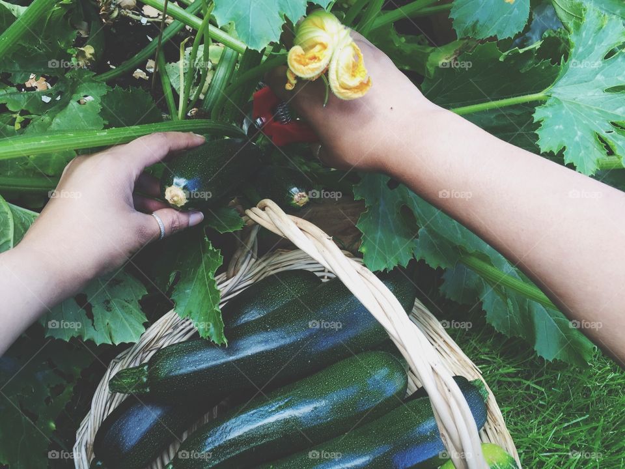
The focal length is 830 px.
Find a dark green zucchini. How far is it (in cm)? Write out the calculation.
Position in the image: (267, 346)
Opposite edges: (111, 391), (413, 299)
Size in pixels = √((413 − 111)² + (391 − 299)²) = 316 px
Actual size ≈ 29.7 cm
Depth = focal length × actual size ÷ size in pixels = 830 × 29.7 ÷ 316 = 78.0 cm
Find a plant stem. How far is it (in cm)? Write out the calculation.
Position in the image: (192, 65)
Opposite edges: (180, 117), (210, 9)
Size in pixels = √((210 − 180)² + (117 − 9)²) = 112 px
Actual size ≈ 11.0 cm
Depth = focal length × actual size ÷ size in pixels = 830 × 11.0 ÷ 112 = 81.5 cm
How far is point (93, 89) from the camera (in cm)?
80.7
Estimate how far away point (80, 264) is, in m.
0.677
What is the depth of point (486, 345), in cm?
94.8
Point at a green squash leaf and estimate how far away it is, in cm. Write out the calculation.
Position in the image: (445, 250)
Opposite edges: (353, 189), (588, 359)
Size in pixels = √((588 − 353)² + (359 − 189)²) = 290 px
Actual size ≈ 28.4 cm
Depth = focal length × actual size ÷ size in pixels = 830 × 28.4 ÷ 290 = 81.3 cm
